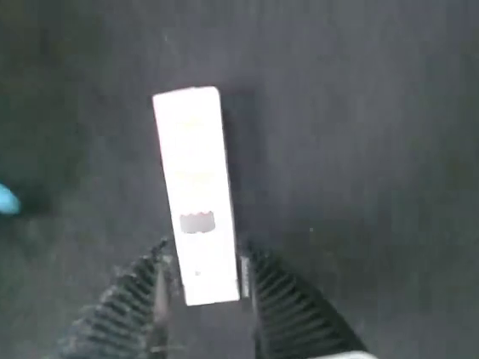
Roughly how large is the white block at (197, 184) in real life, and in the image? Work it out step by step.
True size ≈ 6.9 cm
Edges: (185, 89), (213, 302)
Size in pixels = √((213 − 185)² + (302 − 89)²) = 215 px
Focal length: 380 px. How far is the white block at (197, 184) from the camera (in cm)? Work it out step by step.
Depth = focal length × true size ÷ size in pixels = 380 × 6.9 ÷ 215 = 12.2 cm
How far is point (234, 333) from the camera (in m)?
0.154
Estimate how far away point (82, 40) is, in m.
0.118
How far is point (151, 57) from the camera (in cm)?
12.0
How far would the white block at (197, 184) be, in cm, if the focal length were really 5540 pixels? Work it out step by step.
Depth = focal length × true size ÷ size in pixels = 5540 × 6.9 ÷ 215 = 177.8 cm
